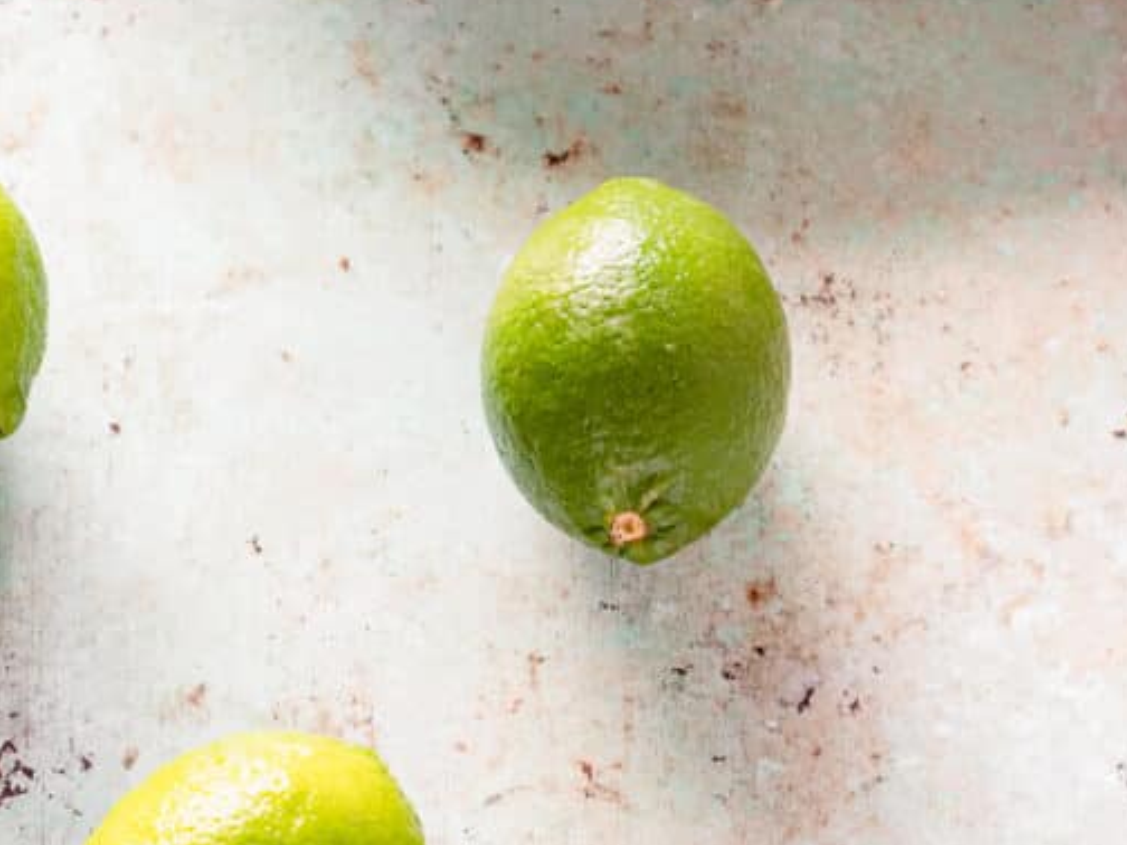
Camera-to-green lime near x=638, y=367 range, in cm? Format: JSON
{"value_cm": 60.7}
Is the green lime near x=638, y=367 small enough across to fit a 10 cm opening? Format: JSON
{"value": true}
